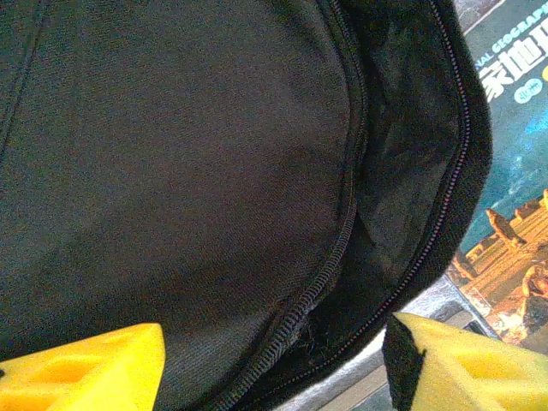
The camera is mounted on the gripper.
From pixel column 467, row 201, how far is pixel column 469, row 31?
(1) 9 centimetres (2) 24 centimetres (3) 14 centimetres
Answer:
(3)
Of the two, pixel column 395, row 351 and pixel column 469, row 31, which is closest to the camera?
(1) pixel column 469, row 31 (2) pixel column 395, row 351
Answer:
(2)
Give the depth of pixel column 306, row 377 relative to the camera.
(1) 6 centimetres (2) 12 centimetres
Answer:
(2)
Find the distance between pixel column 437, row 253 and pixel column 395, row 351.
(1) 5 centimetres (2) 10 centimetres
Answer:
(1)
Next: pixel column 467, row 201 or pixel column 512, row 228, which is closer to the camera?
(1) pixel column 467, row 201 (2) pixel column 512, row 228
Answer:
(1)
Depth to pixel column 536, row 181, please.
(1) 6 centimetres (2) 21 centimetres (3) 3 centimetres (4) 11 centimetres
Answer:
(2)
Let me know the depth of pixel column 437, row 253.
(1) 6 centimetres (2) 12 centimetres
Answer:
(2)
